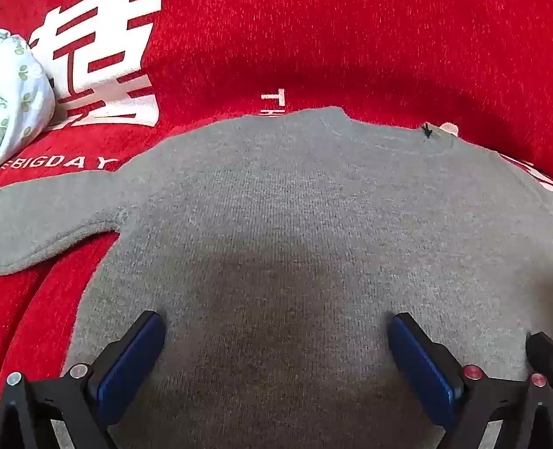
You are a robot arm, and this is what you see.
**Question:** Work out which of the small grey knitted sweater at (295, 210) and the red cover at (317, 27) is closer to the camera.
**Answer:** The small grey knitted sweater is nearer the lens.

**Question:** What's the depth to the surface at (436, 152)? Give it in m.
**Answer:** Maybe 0.242 metres.

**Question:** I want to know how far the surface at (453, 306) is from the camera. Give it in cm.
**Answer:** The depth is 11.0 centimetres.

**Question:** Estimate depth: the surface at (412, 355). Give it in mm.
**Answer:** 79 millimetres from the camera.

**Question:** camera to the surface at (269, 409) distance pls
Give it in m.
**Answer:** About 0.082 metres.

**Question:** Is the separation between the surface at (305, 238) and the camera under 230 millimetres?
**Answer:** Yes

